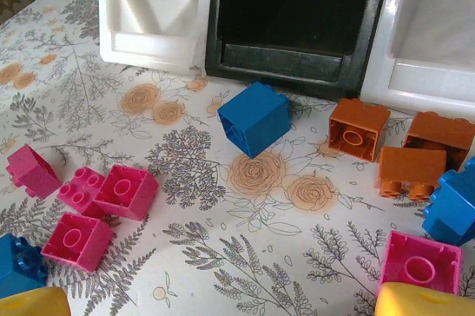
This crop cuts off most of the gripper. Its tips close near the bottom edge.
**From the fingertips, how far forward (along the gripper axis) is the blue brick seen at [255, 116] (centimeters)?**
15.5 centimeters.

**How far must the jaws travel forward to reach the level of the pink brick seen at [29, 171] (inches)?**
6.5 inches.

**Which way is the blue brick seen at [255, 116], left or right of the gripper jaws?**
Right.

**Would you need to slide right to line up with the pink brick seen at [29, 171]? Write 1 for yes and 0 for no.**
0

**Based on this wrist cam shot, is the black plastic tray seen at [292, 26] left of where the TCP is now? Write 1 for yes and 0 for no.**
0

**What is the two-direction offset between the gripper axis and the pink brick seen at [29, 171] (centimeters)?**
14.4 centimeters to the left, 3.6 centimeters down.

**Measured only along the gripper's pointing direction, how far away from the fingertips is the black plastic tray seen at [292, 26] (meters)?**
0.280 meters.

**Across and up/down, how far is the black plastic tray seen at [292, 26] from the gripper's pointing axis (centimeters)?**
7.1 centimeters to the right, 6.3 centimeters up.

